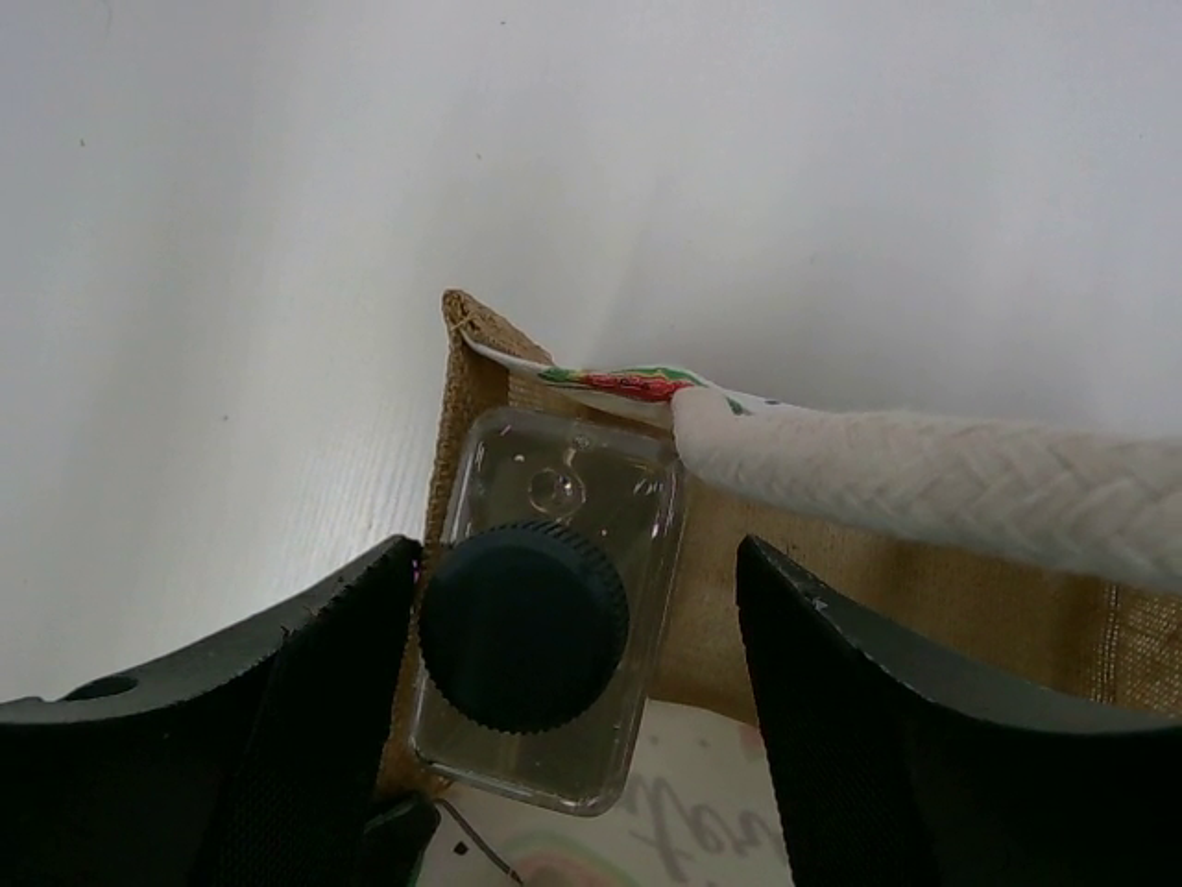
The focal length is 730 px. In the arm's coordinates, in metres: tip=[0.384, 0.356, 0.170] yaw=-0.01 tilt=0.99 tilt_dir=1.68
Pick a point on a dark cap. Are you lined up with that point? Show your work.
Dark cap: pixel (527, 625)
Going straight down, the gripper lands at: (572, 547)
Offset right in the picture ≈ -0.002 m
Offset up in the picture ≈ -0.011 m
Picture right, in the arm's axes = (cos(yaw), sin(yaw)) = (cos(-0.01), sin(-0.01)) = (1.000, -0.010)
Picture up, in the arm's axes = (-sin(yaw), cos(yaw)) = (0.010, 1.000)
Move = offset right * picture right + offset up * picture up = -0.002 * (1.000, -0.010) + (-0.011) * (0.010, 1.000) = (-0.002, -0.011) m
Target = tip + move = (0.384, 0.356) + (-0.002, -0.011) = (0.382, 0.345) m
Length of the move = sqrt((-0.002)^2 + (-0.011)^2) = 0.011 m
Lined up (within 0.02 m)? 0.011 < 0.02, so yes
